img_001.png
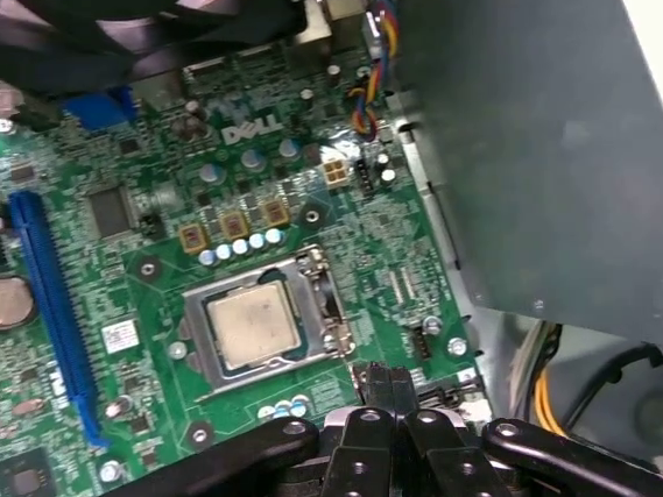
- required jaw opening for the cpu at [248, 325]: 34 millimetres
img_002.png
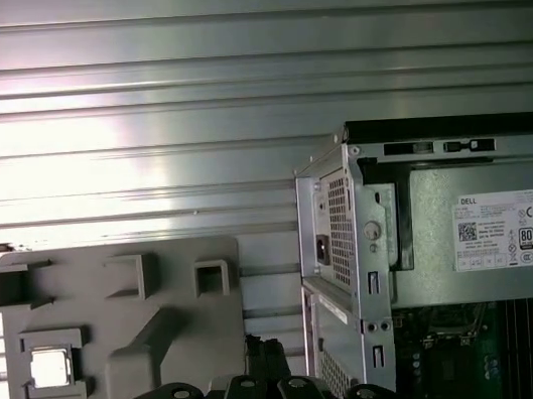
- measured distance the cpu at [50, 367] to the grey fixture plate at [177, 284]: 132 millimetres
